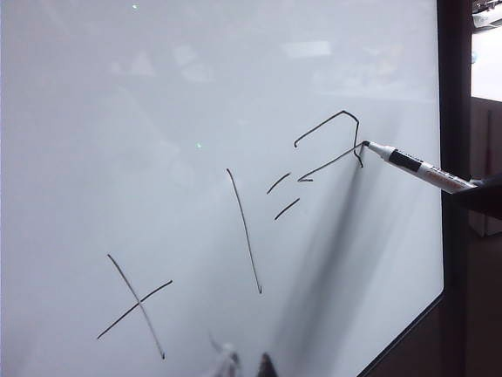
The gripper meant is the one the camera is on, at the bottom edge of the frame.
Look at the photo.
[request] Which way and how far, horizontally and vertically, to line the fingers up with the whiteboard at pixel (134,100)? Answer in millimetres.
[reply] 84 mm to the left and 21 mm up, roughly.
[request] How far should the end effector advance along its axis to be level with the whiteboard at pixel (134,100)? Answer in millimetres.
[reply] I'd say 176 mm.
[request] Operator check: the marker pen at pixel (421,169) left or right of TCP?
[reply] Right, as far as I can tell.
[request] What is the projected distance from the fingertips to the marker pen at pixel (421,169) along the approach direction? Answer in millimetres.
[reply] I'd say 254 mm.
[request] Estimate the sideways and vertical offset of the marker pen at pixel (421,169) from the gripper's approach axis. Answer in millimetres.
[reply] The alignment correction needed for the marker pen at pixel (421,169) in the gripper frame is 124 mm to the right and 56 mm down.
